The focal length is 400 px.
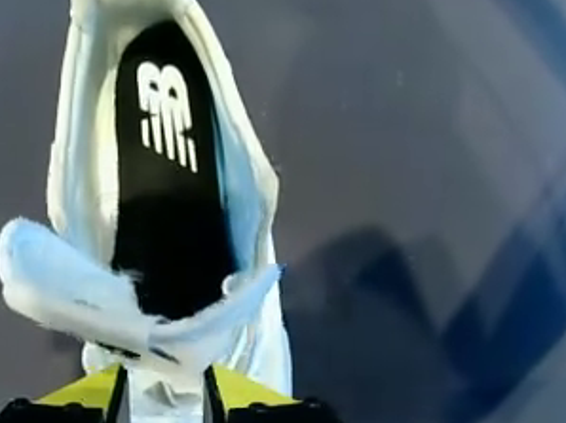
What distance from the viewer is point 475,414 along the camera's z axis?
0.832 feet

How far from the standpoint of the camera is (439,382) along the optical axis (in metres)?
0.250

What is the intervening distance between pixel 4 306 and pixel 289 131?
0.214 metres

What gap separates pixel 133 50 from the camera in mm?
185

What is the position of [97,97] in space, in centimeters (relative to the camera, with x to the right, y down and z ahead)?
(-8.6, -5.6, 17.2)

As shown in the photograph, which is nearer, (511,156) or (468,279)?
(468,279)

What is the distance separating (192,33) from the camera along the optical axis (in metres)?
0.155

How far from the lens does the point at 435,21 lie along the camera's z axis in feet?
0.953

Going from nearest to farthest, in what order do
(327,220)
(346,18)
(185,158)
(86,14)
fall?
(86,14) → (185,158) → (327,220) → (346,18)

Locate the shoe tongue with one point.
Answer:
(114, 310)

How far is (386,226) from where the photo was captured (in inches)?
10.06

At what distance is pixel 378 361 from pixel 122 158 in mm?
198

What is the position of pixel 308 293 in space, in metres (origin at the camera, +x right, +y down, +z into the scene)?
(0.017, 0.049, 0.240)

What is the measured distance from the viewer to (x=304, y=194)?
0.248 meters

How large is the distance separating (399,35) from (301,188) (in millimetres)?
149

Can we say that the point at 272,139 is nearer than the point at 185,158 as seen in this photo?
No

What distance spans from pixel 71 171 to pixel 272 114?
0.140 meters

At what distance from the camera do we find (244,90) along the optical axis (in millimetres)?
250
